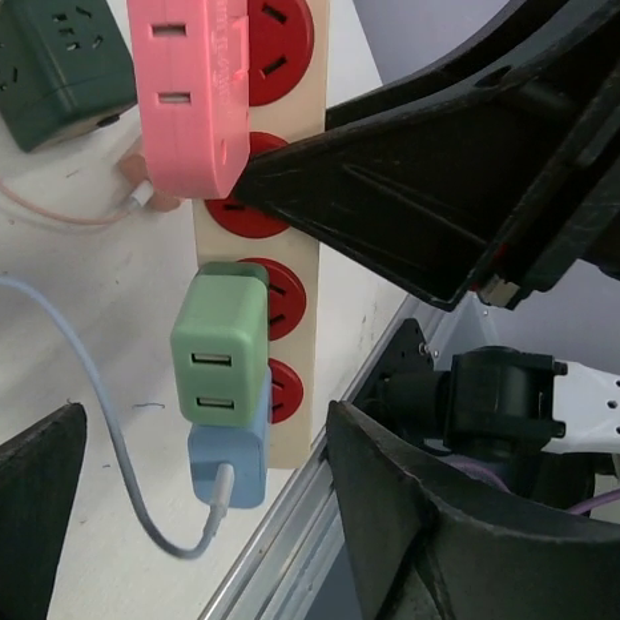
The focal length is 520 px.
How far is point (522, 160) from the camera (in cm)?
14.1
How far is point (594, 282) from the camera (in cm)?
62.2
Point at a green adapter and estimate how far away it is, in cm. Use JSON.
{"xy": [220, 335], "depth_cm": 15.4}
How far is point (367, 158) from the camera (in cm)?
15.3
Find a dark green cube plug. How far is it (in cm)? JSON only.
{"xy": [51, 59], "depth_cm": 22.7}
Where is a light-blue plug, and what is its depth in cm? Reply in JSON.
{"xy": [214, 445], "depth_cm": 18.0}
